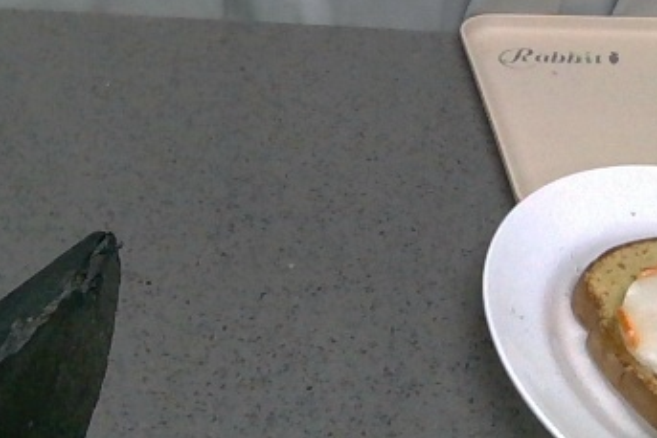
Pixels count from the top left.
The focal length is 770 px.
[request] Operator question: is the plate at 552,303 to the gripper's left in this view?
[reply] no
[request] In the gripper's frame of reference, is the plate at 552,303 up or down from the jaws' axis, and how much?
[reply] down by 8 inches
[request] If the end effector travels 4.6 inches straight along where it's pointed, does it stop short of the plate at 552,303?
[reply] yes
